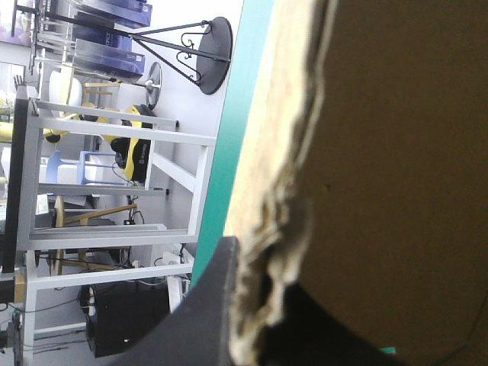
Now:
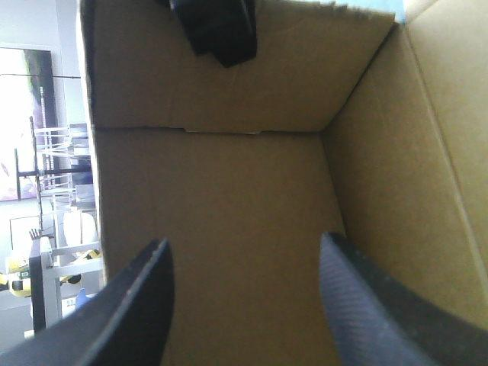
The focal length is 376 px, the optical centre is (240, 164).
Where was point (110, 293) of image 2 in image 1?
on the gripper
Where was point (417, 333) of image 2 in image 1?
on the gripper
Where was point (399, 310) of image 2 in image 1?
on the gripper
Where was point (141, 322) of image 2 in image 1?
on the gripper
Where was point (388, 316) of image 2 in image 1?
on the gripper
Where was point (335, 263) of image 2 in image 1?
on the gripper
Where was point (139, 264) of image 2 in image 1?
on the gripper
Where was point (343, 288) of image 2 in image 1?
on the gripper
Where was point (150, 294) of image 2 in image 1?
on the gripper
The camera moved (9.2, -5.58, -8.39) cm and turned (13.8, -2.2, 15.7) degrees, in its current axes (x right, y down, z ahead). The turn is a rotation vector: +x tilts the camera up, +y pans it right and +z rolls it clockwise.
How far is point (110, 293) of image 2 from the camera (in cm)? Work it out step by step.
Match in image 1: it moves with the camera, so can't triangulate
Estimated depth ≈ 8.4 cm
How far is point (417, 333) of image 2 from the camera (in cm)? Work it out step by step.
Match in image 1: it moves with the camera, so can't triangulate
Estimated depth ≈ 6.6 cm
